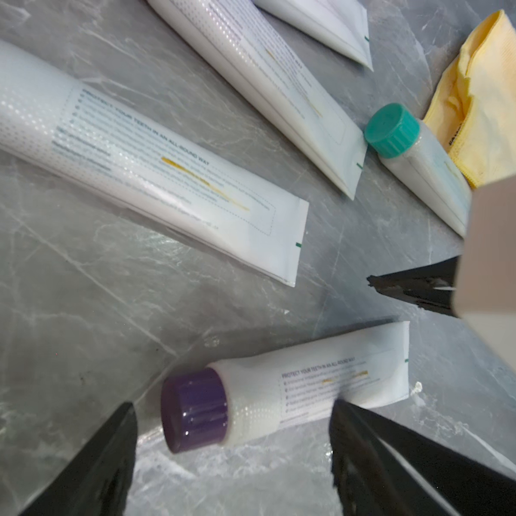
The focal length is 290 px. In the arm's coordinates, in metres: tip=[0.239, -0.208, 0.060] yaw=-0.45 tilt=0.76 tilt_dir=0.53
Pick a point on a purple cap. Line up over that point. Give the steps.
Purple cap: at (196, 410)
Going straight down, the gripper lands at: (207, 393)
Error right in the image ≈ -0.005 m
Error up in the image ≈ -0.005 m
Image right, in the arm's axes = (cos(yaw), sin(yaw)) = (cos(-0.45), sin(-0.45)) = (0.900, -0.435)
Image up, in the arm's axes = (-sin(yaw), cos(yaw)) = (0.435, 0.900)
Move = error right * image right + error up * image up = -0.005 * (0.900, -0.435) + (-0.005) * (0.435, 0.900) = (-0.007, -0.002) m
Goal = tip + move = (0.239, -0.208) + (-0.007, -0.002) = (0.232, -0.210) m
Length of the move = sqrt((-0.007)^2 + (-0.002)^2) = 0.007 m
Lined up already (within 0.02 m)? 0.007 < 0.02, so yes
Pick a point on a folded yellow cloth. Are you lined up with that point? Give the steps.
Folded yellow cloth: at (492, 102)
Going straight down, the gripper lands at: (207, 393)
Error right in the image ≈ 0.290 m
Error up in the image ≈ 0.208 m
Image right, in the arm's axes = (cos(yaw), sin(yaw)) = (cos(-0.45), sin(-0.45)) = (0.900, -0.435)
Image up, in the arm's axes = (-sin(yaw), cos(yaw)) = (0.435, 0.900)
Move = error right * image right + error up * image up = 0.290 * (0.900, -0.435) + 0.208 * (0.435, 0.900) = (0.351, 0.061) m
Goal = tip + move = (0.239, -0.208) + (0.351, 0.061) = (0.590, -0.147) m
Length of the move = sqrt(0.351^2 + 0.061^2) = 0.356 m
Lined up (within 0.02 m)? 0.356 >= 0.02, so no
